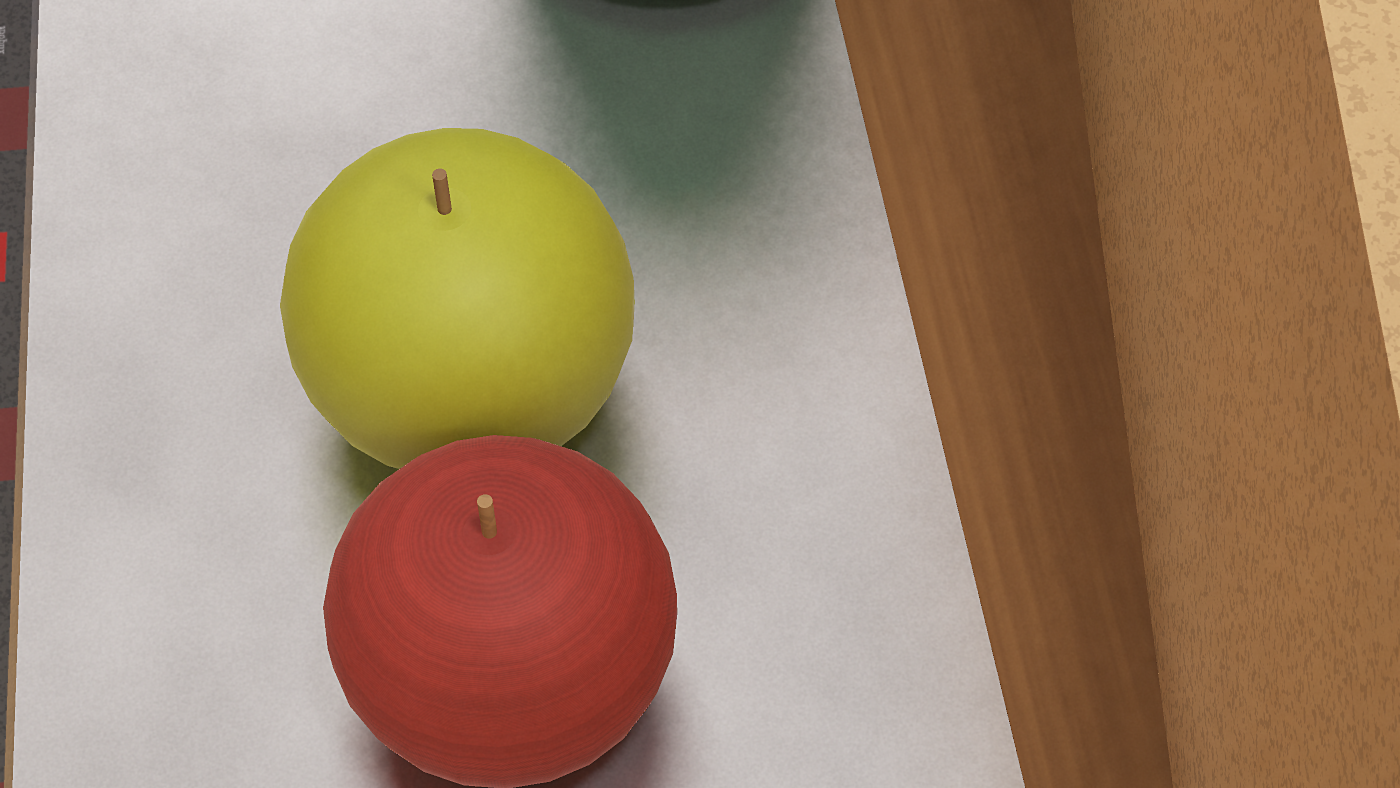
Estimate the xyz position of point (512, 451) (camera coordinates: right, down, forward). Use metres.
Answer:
(-0.032, 0.010, 0.461)

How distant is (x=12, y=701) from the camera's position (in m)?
0.494

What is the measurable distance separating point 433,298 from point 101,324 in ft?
0.317

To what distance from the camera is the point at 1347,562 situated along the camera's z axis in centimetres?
35.1

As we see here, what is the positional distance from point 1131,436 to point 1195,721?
7.3cm

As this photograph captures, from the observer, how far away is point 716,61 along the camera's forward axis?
0.570 meters

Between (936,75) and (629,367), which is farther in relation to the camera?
(936,75)

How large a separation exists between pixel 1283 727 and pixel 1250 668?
0.074ft

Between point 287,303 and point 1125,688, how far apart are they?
166 millimetres

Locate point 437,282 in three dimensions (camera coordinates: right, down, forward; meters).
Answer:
(-0.045, -0.019, 0.471)

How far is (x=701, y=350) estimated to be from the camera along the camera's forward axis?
20.94 inches

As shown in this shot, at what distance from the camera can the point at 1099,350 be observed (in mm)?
531

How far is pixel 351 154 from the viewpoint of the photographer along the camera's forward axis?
558mm

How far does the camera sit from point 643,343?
53.3 cm

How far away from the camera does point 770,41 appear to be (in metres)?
0.572

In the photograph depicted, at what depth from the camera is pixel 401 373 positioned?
1.555 ft

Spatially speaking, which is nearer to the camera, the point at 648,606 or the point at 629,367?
the point at 648,606

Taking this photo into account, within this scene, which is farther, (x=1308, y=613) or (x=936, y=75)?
(x=936, y=75)

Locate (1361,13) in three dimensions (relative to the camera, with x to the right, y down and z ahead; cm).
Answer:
(8.6, -5.0, 35.6)

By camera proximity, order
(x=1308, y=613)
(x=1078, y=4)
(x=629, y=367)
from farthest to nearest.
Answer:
(x=1078, y=4) → (x=629, y=367) → (x=1308, y=613)

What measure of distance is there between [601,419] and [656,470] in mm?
16

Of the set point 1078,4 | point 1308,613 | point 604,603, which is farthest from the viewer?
point 1078,4

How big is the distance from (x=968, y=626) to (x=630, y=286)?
88 millimetres
